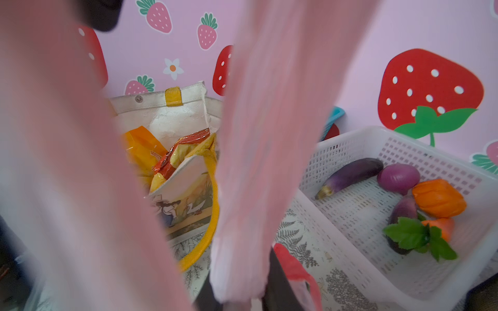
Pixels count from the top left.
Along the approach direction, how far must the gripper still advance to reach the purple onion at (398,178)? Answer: 24.4 centimeters
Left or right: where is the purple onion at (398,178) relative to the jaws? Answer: right
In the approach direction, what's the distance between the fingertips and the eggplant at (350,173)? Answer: 28.3 centimeters
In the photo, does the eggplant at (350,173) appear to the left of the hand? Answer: nope
